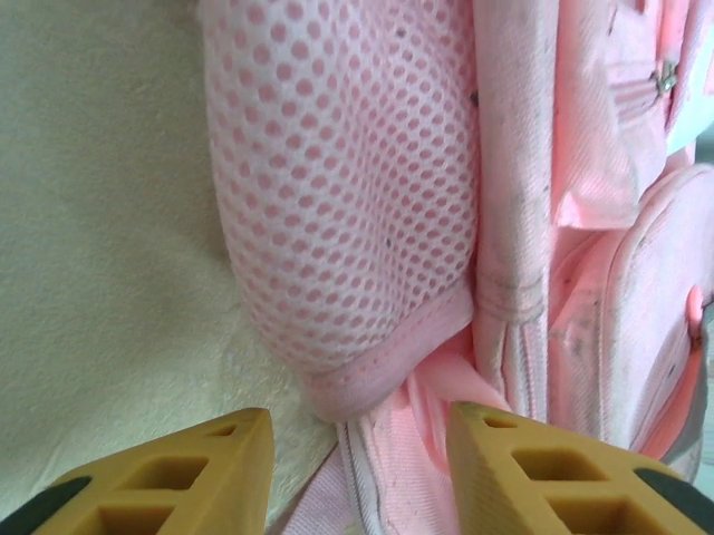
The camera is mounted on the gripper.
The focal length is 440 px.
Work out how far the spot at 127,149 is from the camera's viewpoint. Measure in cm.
9.8 centimeters
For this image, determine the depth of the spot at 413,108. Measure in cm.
7.6 centimeters
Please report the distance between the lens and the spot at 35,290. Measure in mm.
88 millimeters
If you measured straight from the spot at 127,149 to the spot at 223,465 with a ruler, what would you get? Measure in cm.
7.2 centimeters
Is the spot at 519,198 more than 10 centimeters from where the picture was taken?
no
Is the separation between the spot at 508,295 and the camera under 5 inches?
yes
